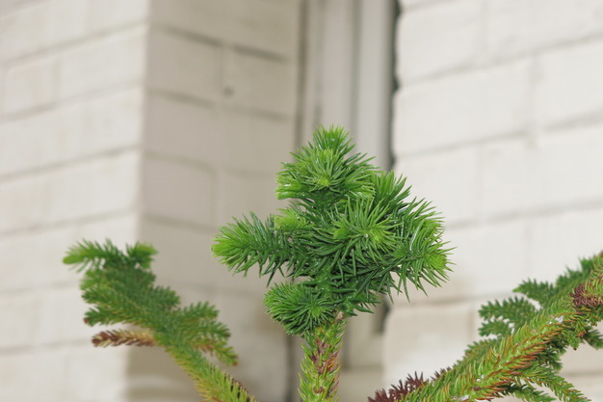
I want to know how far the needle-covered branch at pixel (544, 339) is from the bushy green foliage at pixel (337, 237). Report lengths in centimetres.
13.8

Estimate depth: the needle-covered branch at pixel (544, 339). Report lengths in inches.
34.1

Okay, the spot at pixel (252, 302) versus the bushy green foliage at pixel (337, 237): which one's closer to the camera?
bushy green foliage at pixel (337, 237)

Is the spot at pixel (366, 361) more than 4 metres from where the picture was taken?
No

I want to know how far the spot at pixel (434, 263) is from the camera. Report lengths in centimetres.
82.2

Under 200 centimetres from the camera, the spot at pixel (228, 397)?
Yes

